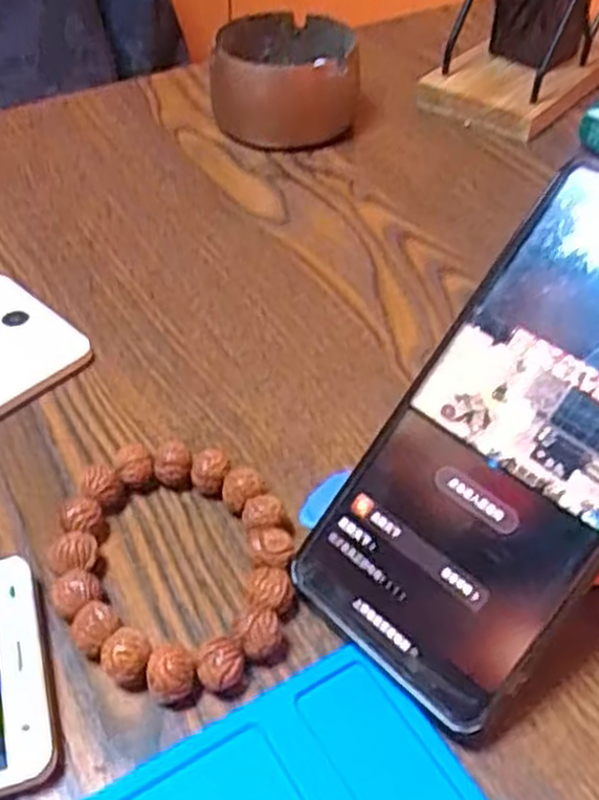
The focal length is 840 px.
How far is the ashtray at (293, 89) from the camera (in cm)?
51.0
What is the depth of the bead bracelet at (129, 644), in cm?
27.8
